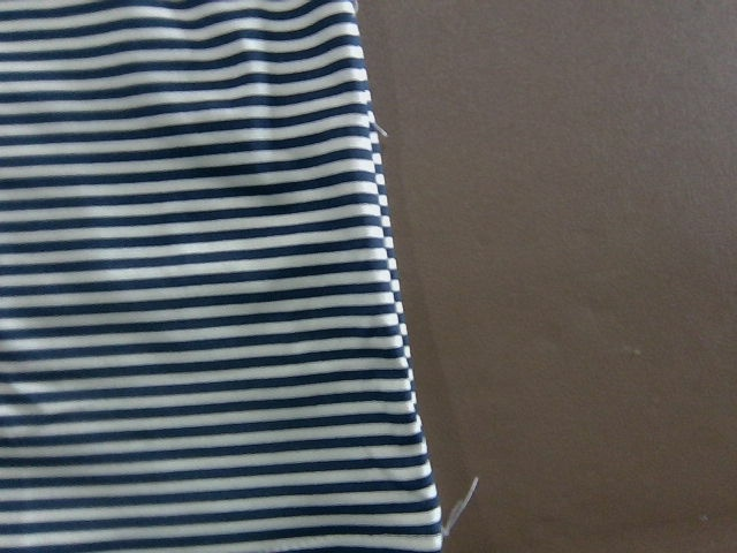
(1) What's the depth to the surface at (675, 475)? In m, please.
Solution: About 0.162 meters.
(2) How far does the surface at (627, 257) lie from the point of view of this shot? In m, please.
Solution: About 0.166 meters.
(3) Say how far the surface at (575, 279) is from the surface at (653, 403). In m, please.
Solution: About 0.045 meters.
(4) How far back from the lens is the surface at (630, 191)? In m, please.
Solution: About 0.166 meters.
